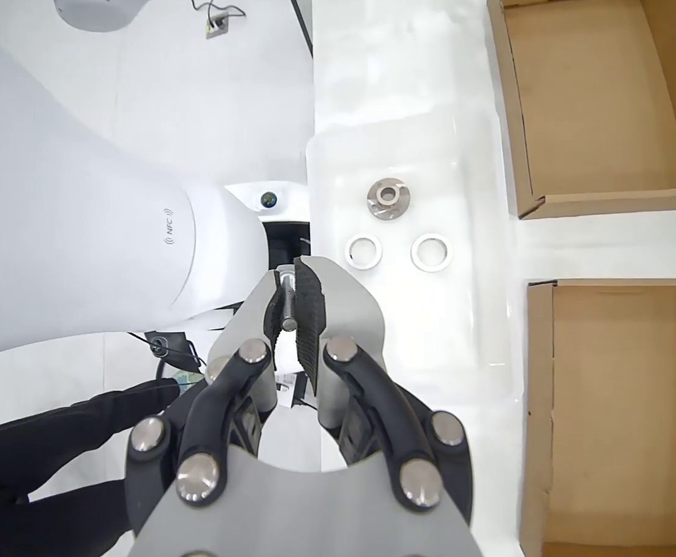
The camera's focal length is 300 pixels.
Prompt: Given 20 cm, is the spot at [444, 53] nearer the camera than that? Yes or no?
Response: No.

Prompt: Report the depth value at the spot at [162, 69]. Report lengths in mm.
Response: 1280 mm from the camera.

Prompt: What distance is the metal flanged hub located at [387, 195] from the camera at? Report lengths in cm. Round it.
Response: About 40 cm from the camera.

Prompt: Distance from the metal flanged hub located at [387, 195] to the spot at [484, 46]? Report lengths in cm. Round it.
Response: About 24 cm apart.

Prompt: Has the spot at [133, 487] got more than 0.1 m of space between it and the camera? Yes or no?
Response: No.

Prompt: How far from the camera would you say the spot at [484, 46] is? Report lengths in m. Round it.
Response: I'd say 0.39 m.

